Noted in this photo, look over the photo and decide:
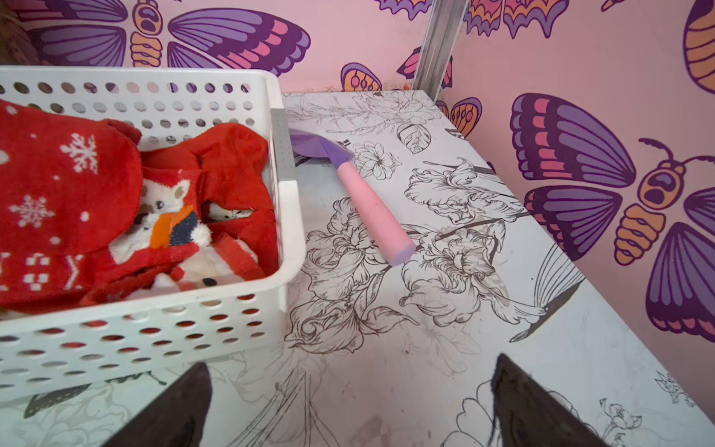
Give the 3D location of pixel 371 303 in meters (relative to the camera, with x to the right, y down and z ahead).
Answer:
(0.010, 0.055, 0.217)

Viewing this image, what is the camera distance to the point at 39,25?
0.305m

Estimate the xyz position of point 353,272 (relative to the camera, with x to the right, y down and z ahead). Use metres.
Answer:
(-0.004, 0.036, 0.230)

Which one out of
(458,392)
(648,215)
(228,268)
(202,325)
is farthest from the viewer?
(648,215)

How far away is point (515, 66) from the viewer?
341mm

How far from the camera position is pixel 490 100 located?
1.257 ft

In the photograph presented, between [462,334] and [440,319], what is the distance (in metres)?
0.017

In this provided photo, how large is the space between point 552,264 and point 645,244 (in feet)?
0.235

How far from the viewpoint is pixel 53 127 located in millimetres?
156

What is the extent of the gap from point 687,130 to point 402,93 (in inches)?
12.30

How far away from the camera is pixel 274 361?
7.20 inches

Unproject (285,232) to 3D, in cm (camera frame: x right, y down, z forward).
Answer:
(-3.6, 0.4, 14.1)

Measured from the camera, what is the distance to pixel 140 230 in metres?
0.168

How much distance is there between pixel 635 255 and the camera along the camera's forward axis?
256 mm

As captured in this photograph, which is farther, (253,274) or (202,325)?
(253,274)

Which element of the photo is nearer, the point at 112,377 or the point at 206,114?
the point at 112,377

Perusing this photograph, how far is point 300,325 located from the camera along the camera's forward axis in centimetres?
19.9

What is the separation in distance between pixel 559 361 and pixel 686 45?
229mm

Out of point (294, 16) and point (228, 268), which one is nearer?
point (228, 268)

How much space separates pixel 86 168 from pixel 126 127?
0.193 feet

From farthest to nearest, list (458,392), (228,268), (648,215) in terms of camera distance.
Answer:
(648,215)
(458,392)
(228,268)

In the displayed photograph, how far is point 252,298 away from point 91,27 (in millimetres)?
402

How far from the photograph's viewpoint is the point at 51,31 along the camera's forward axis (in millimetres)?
312
